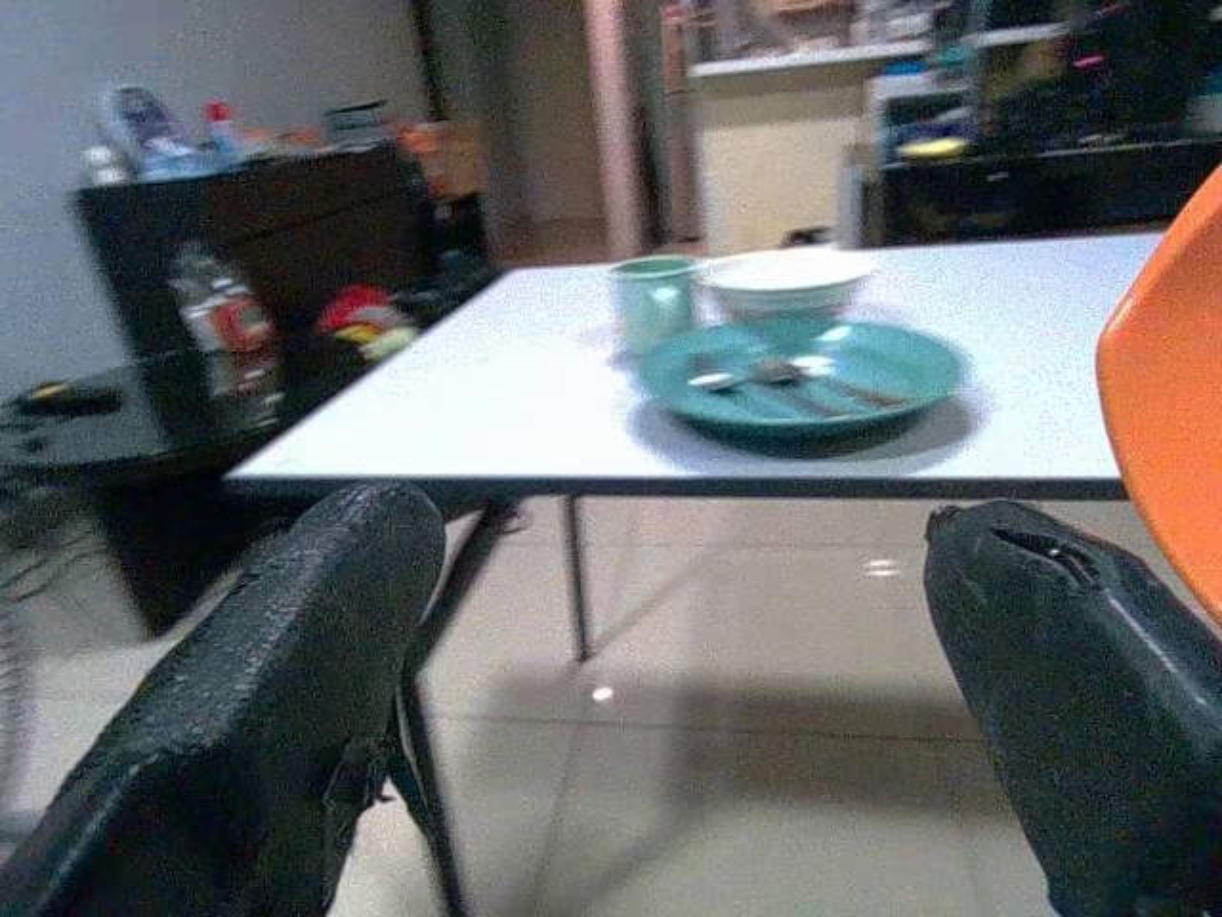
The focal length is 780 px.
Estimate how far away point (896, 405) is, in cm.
53.9
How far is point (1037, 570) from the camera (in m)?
0.079
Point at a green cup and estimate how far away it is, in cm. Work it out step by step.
Pixel: (652, 287)
Edge pixels: (615, 306), (692, 306)
Apparent span = 692 − 615 = 77 px
Actual span ≈ 6.9 cm
Depth = focal length × actual span / apparent span = 780 × 6.9 / 77 = 69.9 cm
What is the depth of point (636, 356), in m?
0.720
